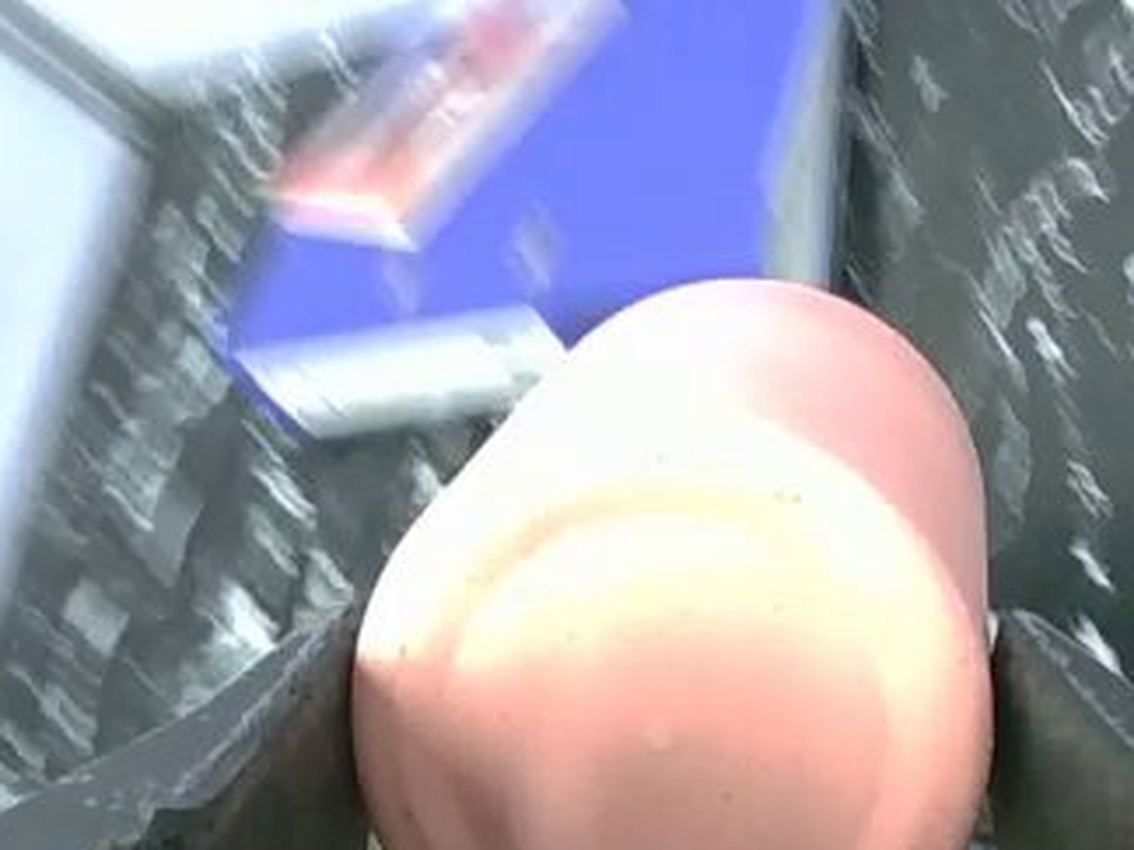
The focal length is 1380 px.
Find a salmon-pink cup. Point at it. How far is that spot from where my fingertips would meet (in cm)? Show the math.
Where the fingertips would meet: at (687, 641), depth ≈ 14.9 cm
Salmon-pink cup: at (677, 690), depth ≈ 12.5 cm
Forward = object depth − fingertip depth = 12.5 − 14.9 = -2.4 cm
Right of the fingertips ≈ -0.1 cm
Down from the fingertips ≈ 0.1 cm
Total distance = √(forward² + right² + down²) = √((-2.4)² + (-0.1)² + 0.1²) = 2.4 cm
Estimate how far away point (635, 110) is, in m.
0.693
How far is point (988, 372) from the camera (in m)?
0.591
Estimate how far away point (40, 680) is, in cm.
80.0
